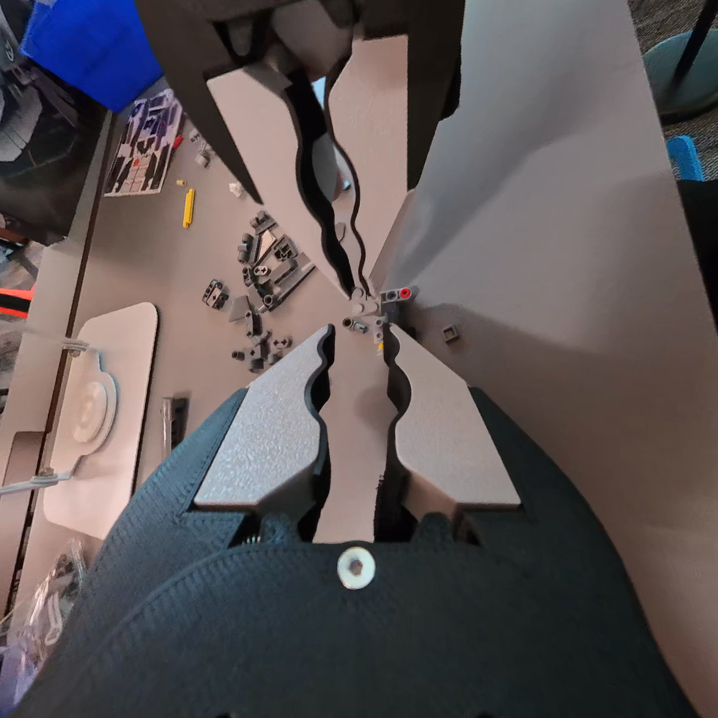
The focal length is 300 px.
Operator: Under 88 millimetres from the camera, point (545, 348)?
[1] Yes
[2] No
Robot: [2]
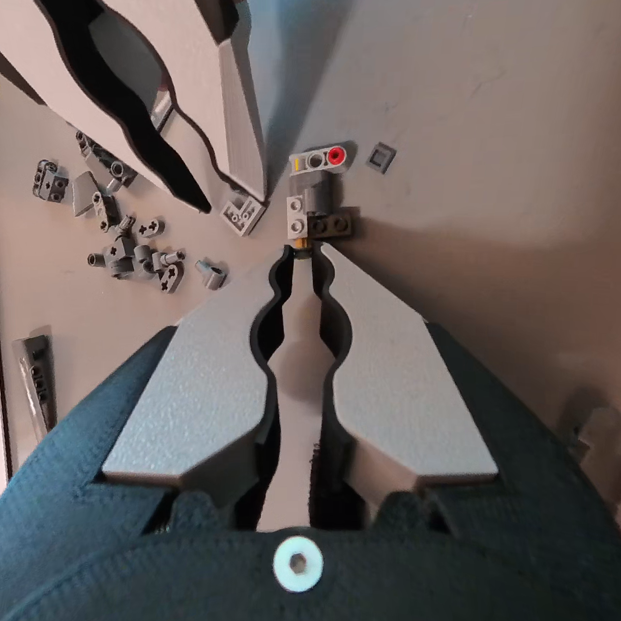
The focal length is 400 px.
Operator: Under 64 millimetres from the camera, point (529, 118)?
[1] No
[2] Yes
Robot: [1]
